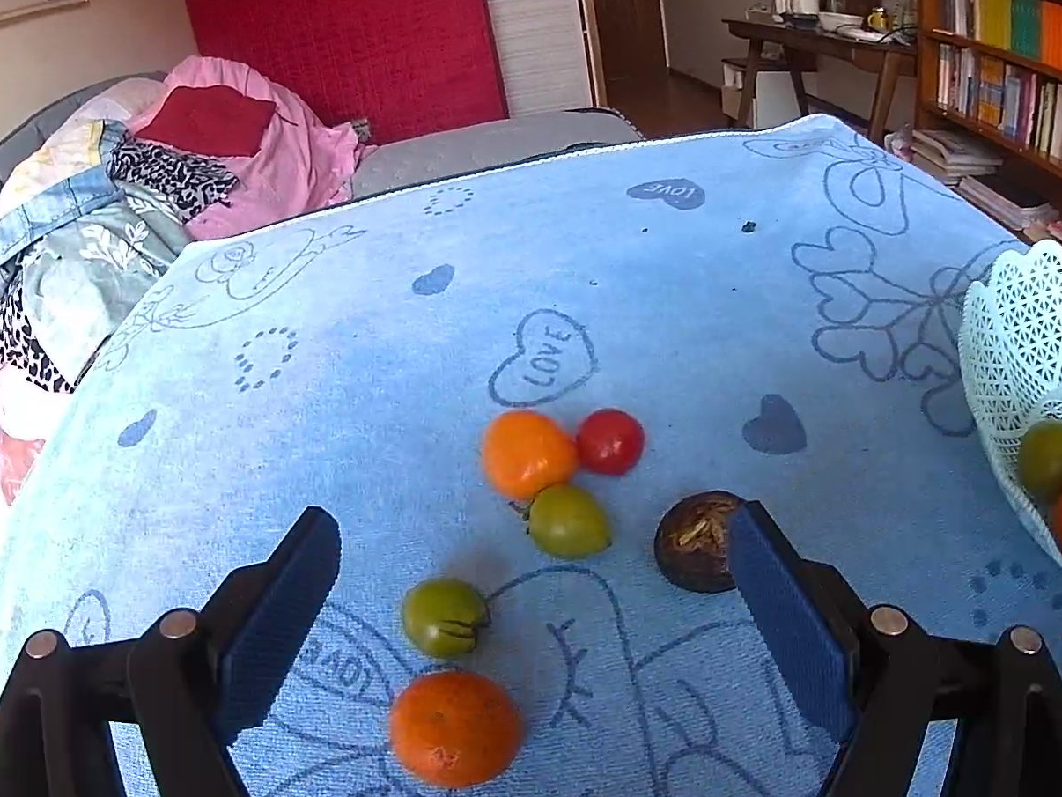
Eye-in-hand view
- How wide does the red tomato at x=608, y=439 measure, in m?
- 0.028 m
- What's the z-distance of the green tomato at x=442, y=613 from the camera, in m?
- It's 0.162 m away.
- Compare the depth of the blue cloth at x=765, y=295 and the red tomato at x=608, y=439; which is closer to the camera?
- Pretty sure it's the red tomato.
